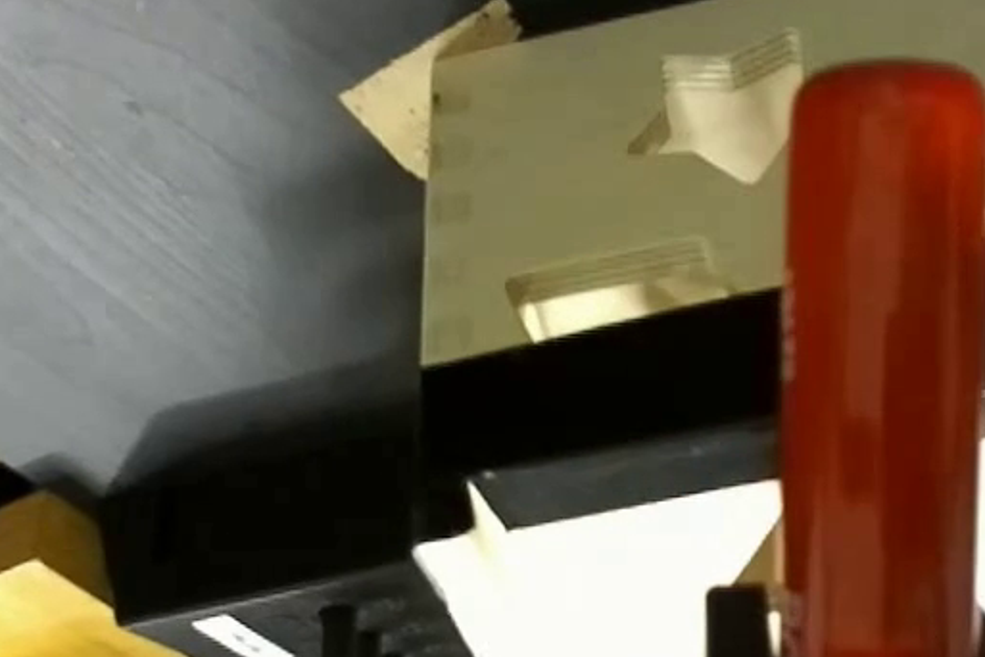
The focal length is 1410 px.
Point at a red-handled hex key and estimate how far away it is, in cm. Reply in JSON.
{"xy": [884, 402], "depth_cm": 13.6}
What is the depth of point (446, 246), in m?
0.299
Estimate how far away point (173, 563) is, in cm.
44.4
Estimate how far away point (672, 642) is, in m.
0.304
